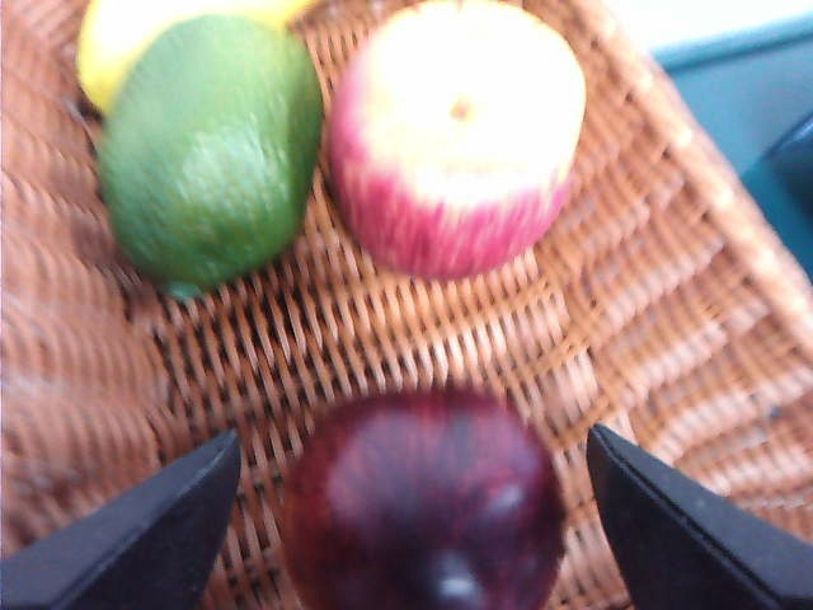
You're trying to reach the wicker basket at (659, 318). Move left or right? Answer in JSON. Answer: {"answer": "right"}
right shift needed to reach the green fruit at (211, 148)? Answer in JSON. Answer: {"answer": false}
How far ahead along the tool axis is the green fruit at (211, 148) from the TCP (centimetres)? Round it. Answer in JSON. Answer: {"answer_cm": 4}
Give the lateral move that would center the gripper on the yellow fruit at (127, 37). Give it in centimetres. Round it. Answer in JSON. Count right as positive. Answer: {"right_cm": -9}
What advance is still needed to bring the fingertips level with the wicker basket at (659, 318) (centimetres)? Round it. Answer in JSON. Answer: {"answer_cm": 5}
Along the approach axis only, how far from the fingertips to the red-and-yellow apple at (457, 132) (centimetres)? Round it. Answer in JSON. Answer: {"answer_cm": 4}
